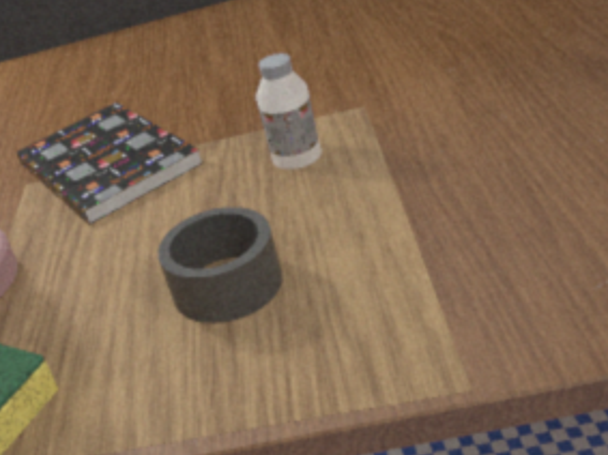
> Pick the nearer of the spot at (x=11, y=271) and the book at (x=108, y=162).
The spot at (x=11, y=271).
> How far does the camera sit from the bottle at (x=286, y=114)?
82.7 cm.
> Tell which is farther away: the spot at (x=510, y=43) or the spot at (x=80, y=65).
The spot at (x=80, y=65).
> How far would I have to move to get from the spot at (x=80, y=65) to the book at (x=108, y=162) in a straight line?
38.1 cm.
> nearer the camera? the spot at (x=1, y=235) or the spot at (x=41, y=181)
The spot at (x=1, y=235).
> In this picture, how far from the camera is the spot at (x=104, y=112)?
102.9 cm.
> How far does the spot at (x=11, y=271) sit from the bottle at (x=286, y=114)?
30.5 cm.
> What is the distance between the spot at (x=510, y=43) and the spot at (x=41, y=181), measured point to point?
55.3 cm.
